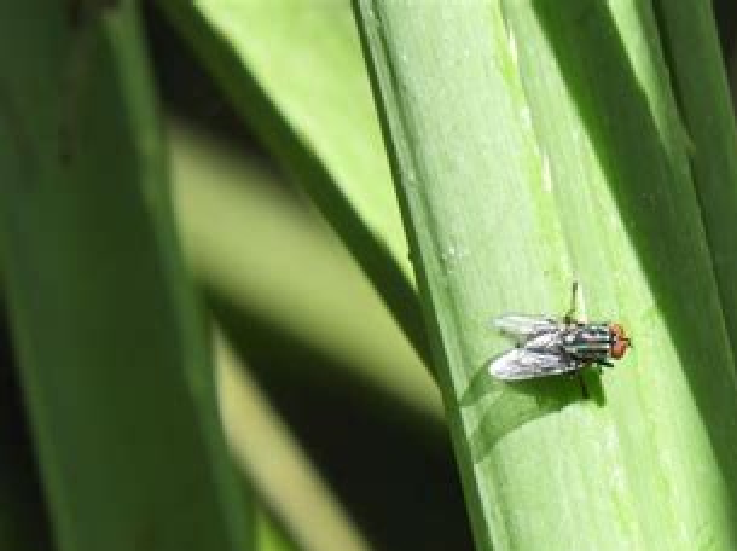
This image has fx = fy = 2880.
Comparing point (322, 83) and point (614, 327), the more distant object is point (322, 83).
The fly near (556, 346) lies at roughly 212 mm from the camera.
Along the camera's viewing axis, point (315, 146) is 276 mm out.
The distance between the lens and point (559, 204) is 219 mm.
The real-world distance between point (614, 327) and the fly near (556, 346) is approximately 11 mm.
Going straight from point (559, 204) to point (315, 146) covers 63 mm.
